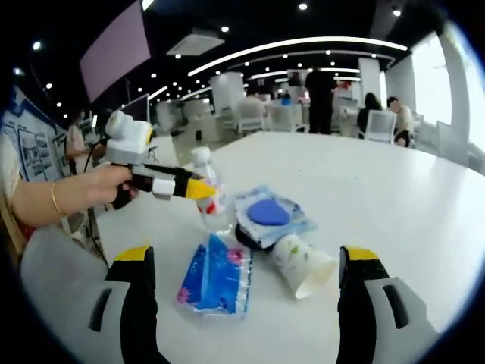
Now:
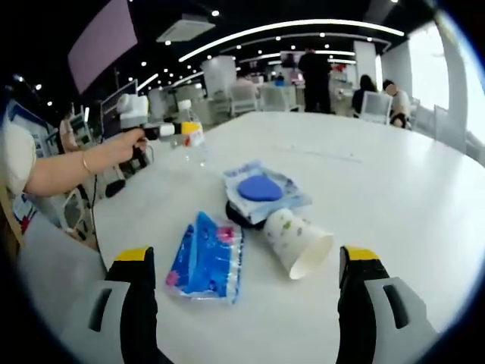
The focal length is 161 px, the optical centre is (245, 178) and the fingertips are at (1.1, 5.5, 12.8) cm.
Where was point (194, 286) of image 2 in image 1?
[205, 303]
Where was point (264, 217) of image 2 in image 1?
[273, 241]
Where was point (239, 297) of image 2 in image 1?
[247, 314]
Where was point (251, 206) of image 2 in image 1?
[260, 231]
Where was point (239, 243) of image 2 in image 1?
[248, 264]
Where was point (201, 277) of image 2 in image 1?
[213, 295]
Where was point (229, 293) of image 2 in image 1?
[239, 310]
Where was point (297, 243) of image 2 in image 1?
[304, 267]
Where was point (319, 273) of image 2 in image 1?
[322, 293]
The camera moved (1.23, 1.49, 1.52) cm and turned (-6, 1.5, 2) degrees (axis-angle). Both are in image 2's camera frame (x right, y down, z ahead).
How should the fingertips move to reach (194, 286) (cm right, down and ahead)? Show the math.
In image 1: (205, 303)
Lens distortion: too large to triangulate
Depth ≈ 15.1 cm
Right of the camera ≈ -6.0 cm
Down from the camera ≈ 12.6 cm
Offset = (right, down, depth) - fingertips = (-6.0, 12.6, 15.1) - (1.1, 5.5, 12.8) = (-7.1, 7.1, 2.3) cm
Between the fingers? no
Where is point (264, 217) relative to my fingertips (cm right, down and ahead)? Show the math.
In image 1: (273, 241)
Lens distortion: small
Corrected for the turn = (273, 241) rotated by (6, -1.5, -2) degrees = (270, 221)
Disparity in x = 270 - 264 = 6 px, too small to triangulate
Depth ≈ 21.5 cm
Right of the camera = (x - centre x) · depth / focal length = (264 - 245) · 21.5 / 161 = 2.5 cm
Down from the camera = (y - centre y) · depth / focal length = (217 - 178) · 21.5 / 161 = 5.2 cm
Offset = (right, down, depth) - fingertips = (2.5, 5.2, 21.5) - (1.1, 5.5, 12.8) = (1.4, -0.3, 8.7) cm
Between the fingers? no
